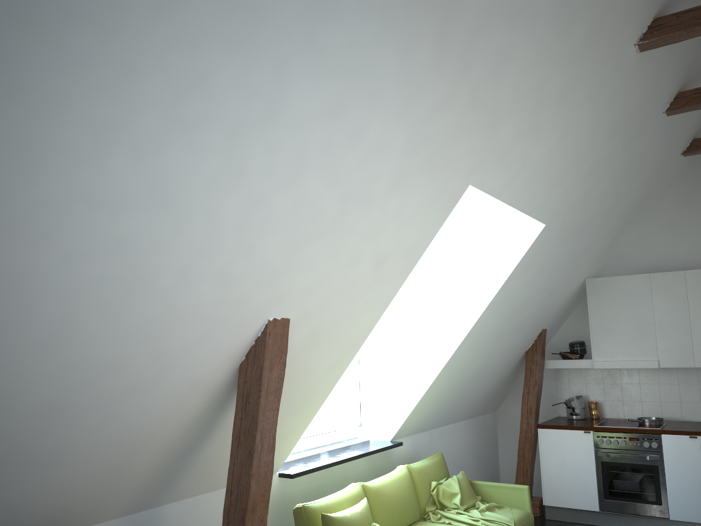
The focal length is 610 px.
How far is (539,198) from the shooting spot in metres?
4.10

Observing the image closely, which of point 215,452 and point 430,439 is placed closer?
point 215,452

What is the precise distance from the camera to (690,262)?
613cm

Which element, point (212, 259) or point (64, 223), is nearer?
point (64, 223)

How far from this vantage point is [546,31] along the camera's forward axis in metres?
2.92

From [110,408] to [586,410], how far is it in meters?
5.50

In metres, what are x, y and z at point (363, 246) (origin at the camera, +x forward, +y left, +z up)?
(2.94, -0.06, 0.08)

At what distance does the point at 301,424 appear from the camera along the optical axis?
12.1 ft

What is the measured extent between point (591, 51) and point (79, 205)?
9.32 ft

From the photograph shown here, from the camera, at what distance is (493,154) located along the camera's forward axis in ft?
10.8

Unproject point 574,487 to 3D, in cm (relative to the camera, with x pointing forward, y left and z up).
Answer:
(582, -214, -215)

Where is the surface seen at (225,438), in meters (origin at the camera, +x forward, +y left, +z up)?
(3.15, 0.65, -0.91)

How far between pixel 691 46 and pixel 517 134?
79.1 inches

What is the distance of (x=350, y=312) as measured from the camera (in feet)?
10.7

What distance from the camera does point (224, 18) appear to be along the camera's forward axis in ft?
5.65

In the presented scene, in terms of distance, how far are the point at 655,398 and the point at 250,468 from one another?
4.97 m

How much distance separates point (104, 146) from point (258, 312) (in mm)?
1154

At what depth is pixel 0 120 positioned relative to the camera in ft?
4.84

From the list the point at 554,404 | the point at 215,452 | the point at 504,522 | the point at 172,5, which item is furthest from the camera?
the point at 554,404

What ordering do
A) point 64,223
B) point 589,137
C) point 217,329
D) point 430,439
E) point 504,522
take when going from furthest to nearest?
point 430,439 > point 504,522 > point 589,137 > point 217,329 > point 64,223

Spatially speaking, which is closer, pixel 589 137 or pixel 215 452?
pixel 215 452

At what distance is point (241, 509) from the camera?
2.73m

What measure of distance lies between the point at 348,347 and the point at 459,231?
1601 mm
